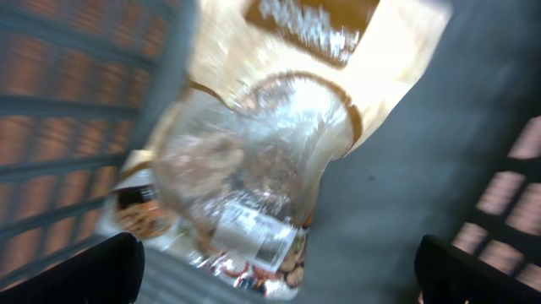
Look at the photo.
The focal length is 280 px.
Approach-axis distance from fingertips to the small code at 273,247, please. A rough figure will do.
7 centimeters forward.
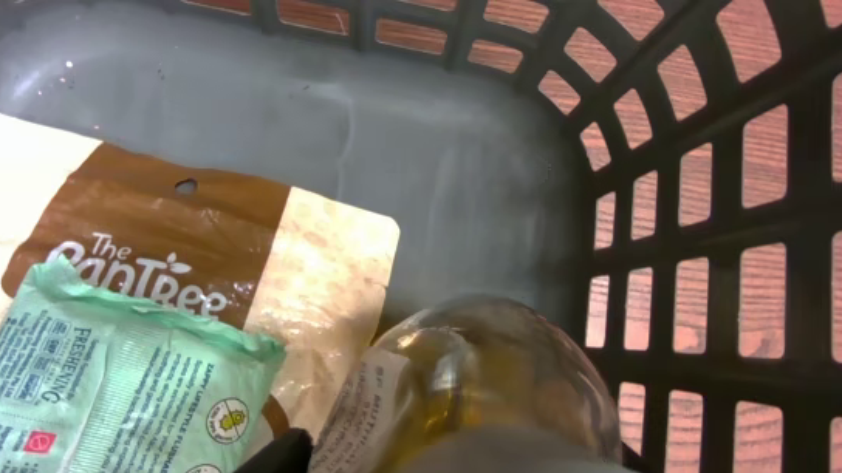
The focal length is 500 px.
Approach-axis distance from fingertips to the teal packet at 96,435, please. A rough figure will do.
3 centimeters forward.
